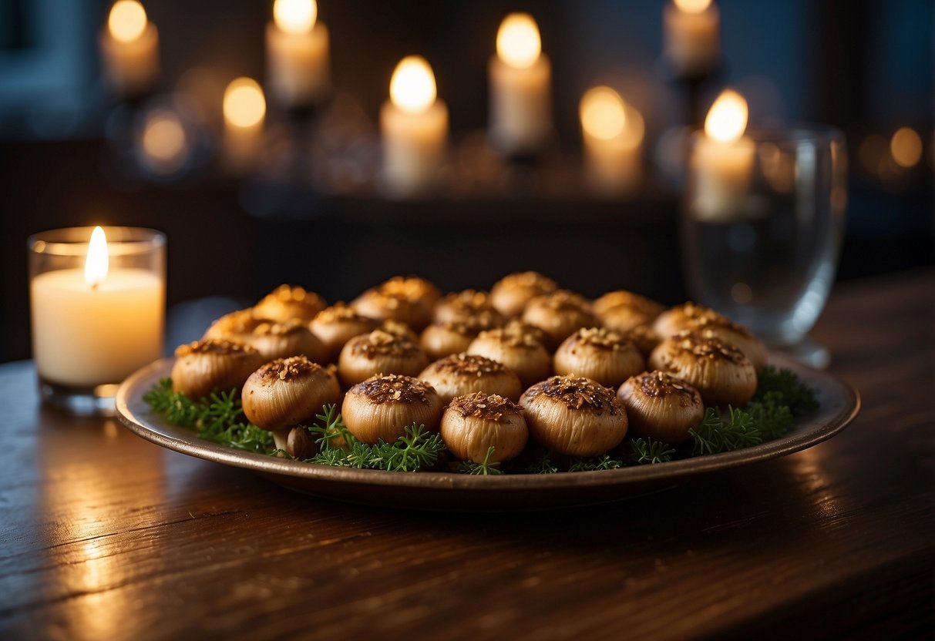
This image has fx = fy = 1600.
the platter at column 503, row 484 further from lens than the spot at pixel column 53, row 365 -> no
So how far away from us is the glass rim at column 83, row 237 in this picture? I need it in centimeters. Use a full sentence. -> The glass rim at column 83, row 237 sits 79.8cm from the camera.
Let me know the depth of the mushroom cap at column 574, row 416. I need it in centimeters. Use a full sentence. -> From the lens, the mushroom cap at column 574, row 416 is about 57.5cm away.
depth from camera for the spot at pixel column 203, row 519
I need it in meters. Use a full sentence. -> Relative to the camera, the spot at pixel column 203, row 519 sits at a depth of 0.594m.
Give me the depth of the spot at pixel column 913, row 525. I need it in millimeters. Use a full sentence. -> From the viewpoint of this photo, the spot at pixel column 913, row 525 is 594mm away.
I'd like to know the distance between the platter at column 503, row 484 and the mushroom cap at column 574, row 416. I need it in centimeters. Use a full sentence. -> From the platter at column 503, row 484 to the mushroom cap at column 574, row 416 it is 4.2cm.
